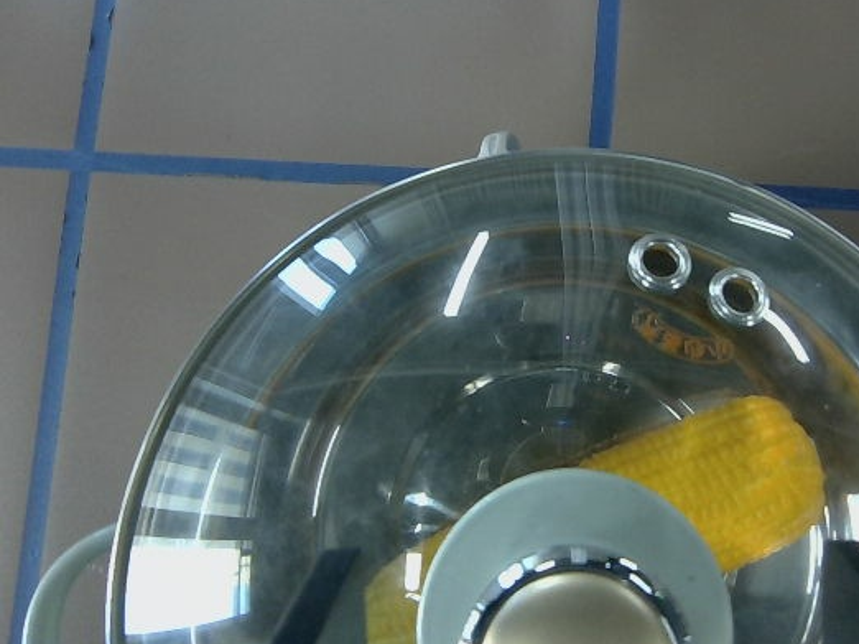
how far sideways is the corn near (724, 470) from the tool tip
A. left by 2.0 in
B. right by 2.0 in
B
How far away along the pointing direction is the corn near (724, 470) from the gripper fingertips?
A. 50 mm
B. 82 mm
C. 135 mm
B
